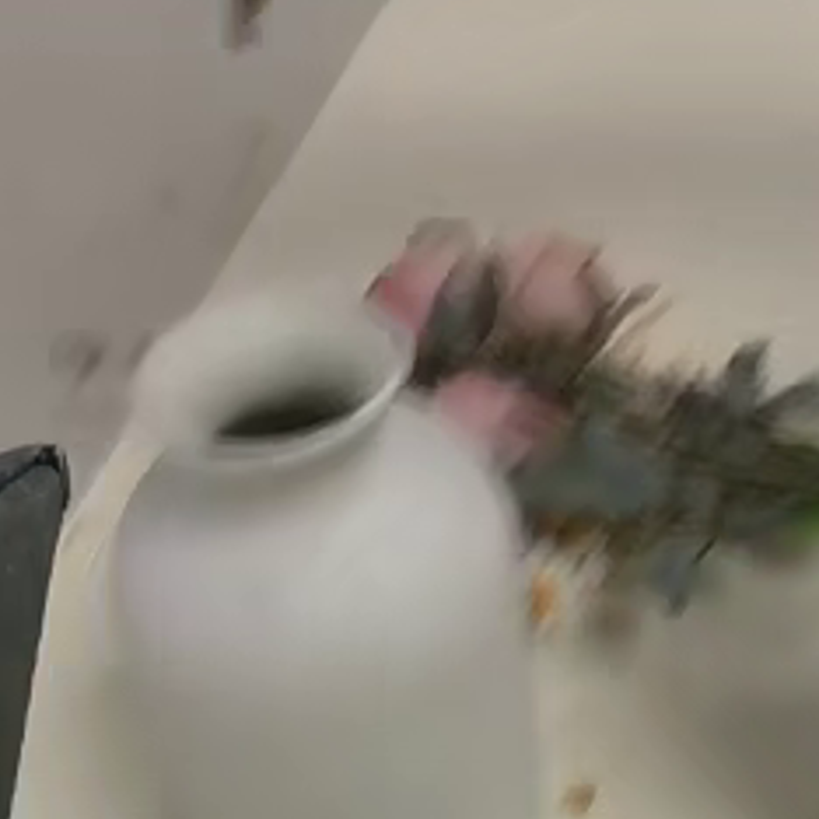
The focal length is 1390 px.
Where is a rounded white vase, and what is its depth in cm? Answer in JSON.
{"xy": [320, 586], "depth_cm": 22.5}
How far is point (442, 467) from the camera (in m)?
0.24
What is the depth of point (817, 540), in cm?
35.8
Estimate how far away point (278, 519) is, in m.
0.23
